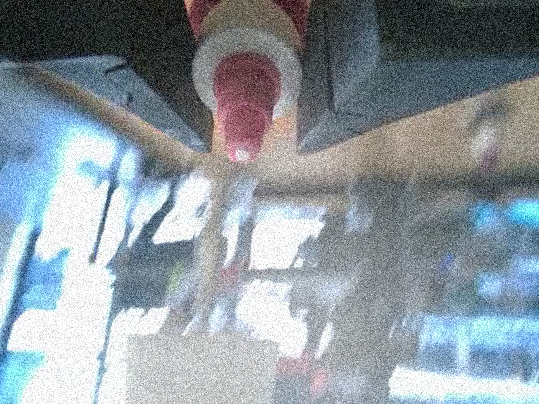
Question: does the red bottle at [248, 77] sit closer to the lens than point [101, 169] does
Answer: Yes

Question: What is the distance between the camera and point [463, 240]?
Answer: 2.7 feet

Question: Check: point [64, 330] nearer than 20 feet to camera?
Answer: Yes

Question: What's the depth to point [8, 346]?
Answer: 13.4 feet

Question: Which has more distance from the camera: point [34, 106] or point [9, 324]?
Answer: Point [9, 324]

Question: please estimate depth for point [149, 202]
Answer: 11.5 feet

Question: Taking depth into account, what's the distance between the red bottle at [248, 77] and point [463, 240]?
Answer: 2.9 feet

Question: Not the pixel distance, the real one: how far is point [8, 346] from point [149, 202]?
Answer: 7.9 feet

